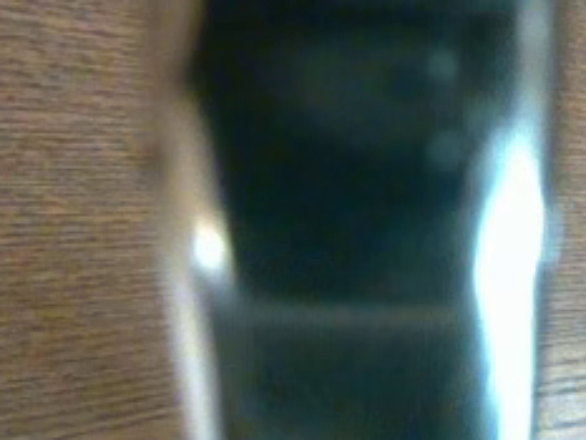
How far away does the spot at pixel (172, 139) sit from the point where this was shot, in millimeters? 177
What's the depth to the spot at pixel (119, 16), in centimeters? 17.2
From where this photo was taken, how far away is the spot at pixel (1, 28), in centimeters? 16.3
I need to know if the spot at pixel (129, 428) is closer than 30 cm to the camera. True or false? True
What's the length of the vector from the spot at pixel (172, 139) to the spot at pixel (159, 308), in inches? 1.4
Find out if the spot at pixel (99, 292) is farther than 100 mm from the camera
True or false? True
